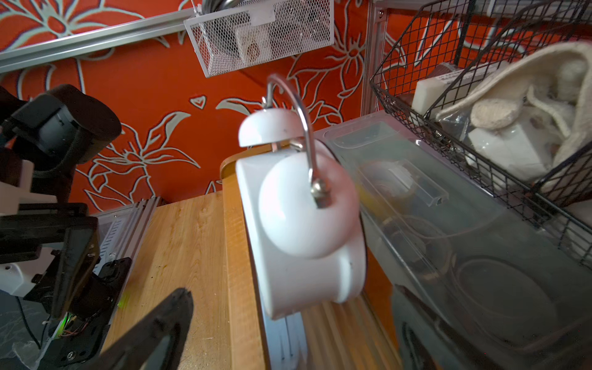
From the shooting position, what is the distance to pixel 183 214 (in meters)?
0.634

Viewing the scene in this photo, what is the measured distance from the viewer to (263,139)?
99 mm

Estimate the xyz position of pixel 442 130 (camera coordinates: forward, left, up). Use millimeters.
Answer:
(198, -147, 45)

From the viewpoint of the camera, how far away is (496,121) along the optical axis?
0.167 metres

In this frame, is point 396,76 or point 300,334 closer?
point 300,334

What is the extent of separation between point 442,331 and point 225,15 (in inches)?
16.77

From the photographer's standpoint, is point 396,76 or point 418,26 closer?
point 418,26

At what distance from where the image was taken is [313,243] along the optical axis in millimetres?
68

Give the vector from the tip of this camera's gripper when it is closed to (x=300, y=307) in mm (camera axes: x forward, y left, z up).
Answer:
(-5, -4, -1)

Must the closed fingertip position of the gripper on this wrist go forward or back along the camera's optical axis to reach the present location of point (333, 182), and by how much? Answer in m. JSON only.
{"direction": "back", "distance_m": 0.028}

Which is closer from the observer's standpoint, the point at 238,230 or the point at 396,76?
the point at 238,230

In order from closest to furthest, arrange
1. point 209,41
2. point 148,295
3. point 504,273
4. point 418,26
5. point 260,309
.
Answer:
point 260,309, point 504,273, point 209,41, point 418,26, point 148,295

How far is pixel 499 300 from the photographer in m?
0.214

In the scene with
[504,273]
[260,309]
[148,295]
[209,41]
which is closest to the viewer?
[260,309]

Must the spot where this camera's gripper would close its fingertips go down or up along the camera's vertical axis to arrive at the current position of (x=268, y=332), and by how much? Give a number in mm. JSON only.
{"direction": "down", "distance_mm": 63}

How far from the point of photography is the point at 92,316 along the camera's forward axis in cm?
44.0

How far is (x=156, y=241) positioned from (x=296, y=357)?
55.4 cm

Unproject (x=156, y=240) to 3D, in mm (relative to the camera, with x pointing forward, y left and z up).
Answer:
(578, 371, -157)

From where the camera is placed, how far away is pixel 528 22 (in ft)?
0.749

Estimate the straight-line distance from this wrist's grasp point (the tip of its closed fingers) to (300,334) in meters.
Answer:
0.102

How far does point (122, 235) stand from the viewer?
0.612 metres

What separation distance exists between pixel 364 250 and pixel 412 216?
23.5cm

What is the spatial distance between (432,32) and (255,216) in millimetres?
494

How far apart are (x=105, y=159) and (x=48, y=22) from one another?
309 millimetres

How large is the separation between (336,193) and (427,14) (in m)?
0.466

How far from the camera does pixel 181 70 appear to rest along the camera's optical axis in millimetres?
509

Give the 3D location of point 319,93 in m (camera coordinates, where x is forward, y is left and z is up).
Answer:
(0.610, -0.087, 0.239)
